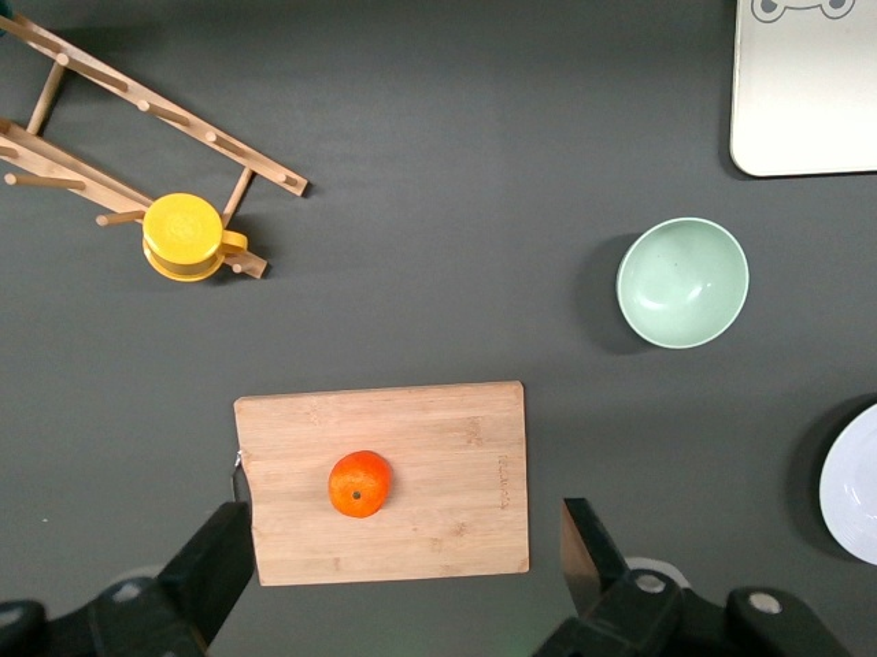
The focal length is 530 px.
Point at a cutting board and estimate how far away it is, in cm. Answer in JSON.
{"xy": [452, 519], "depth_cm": 62.9}
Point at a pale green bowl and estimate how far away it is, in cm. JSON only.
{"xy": [683, 274], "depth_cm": 57.8}
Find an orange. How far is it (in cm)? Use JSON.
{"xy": [361, 478], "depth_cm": 56.7}
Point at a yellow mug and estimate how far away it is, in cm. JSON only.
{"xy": [187, 242], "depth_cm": 48.0}
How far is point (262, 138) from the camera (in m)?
0.564
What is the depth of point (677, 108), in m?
0.560
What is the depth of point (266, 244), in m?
0.585
